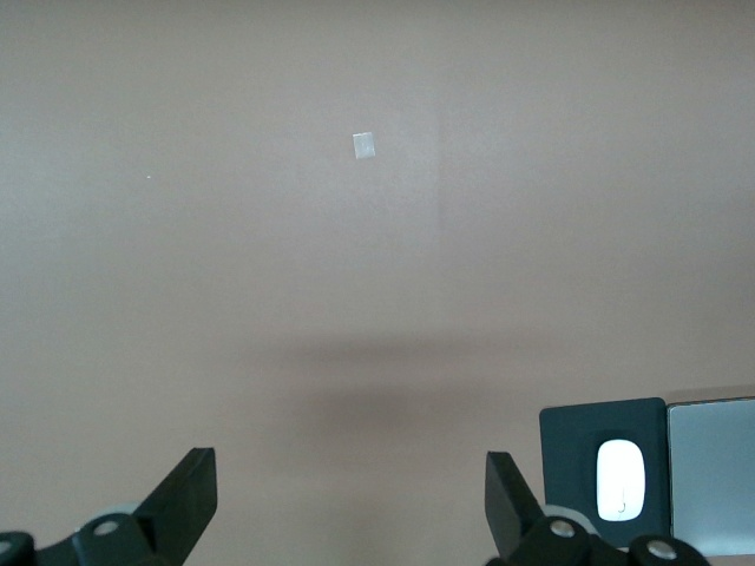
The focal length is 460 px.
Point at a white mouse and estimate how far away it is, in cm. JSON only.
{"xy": [619, 492], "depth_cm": 58.7}
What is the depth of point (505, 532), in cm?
12.5
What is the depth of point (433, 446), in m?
0.608
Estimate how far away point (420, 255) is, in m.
0.578
